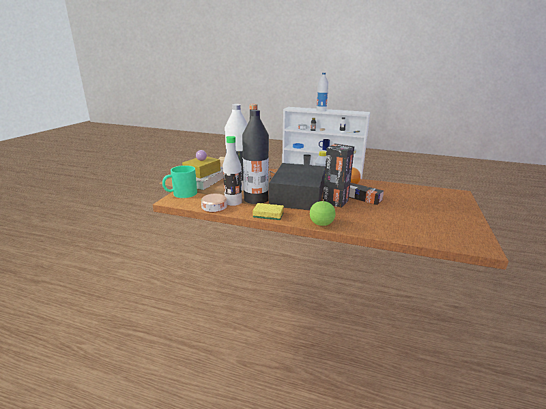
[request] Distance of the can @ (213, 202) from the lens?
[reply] 1.11 m
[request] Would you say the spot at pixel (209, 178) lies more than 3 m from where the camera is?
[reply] No
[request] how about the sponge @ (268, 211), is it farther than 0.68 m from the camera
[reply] Yes
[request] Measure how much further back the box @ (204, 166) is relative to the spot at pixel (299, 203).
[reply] 0.18 m
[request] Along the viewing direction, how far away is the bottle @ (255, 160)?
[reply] 1.12 m
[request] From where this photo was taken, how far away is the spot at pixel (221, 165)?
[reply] 1.52 m
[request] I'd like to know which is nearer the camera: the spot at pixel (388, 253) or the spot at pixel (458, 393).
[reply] The spot at pixel (458, 393)
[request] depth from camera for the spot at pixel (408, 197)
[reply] 1.25 m
